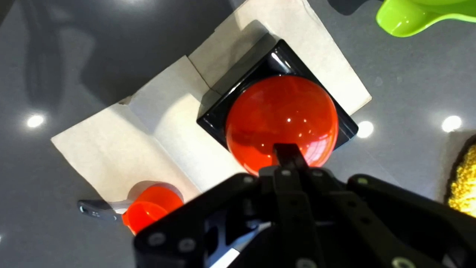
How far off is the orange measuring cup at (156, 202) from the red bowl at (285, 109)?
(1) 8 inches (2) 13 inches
(1)
